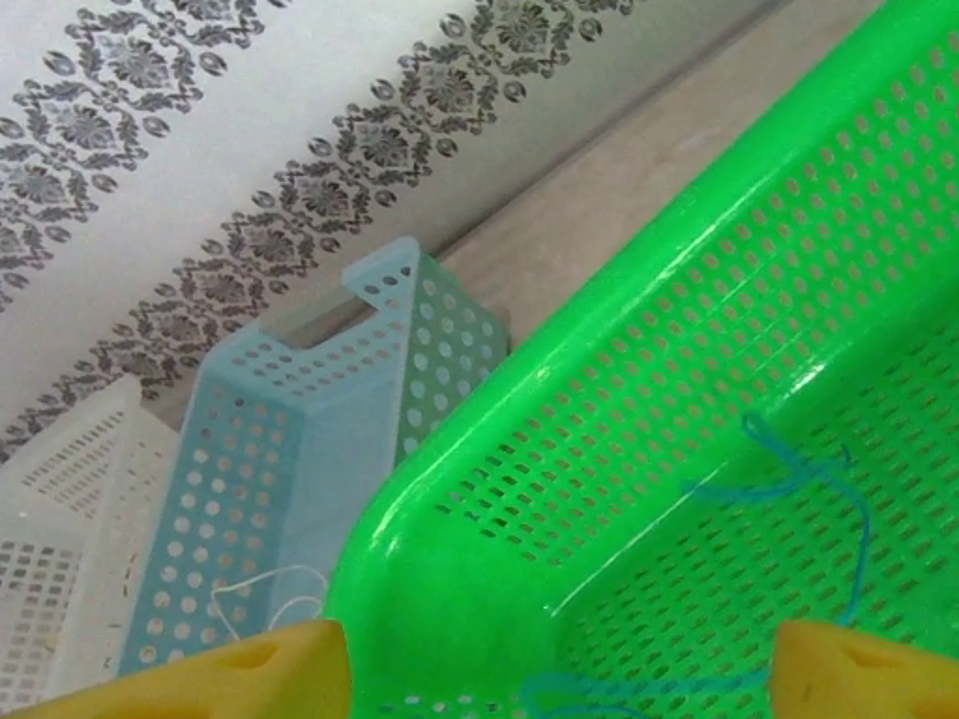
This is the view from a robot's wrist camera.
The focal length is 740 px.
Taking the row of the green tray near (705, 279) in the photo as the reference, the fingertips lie below it.
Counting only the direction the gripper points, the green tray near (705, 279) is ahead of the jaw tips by 17.8 cm.
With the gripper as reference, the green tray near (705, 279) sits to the right.
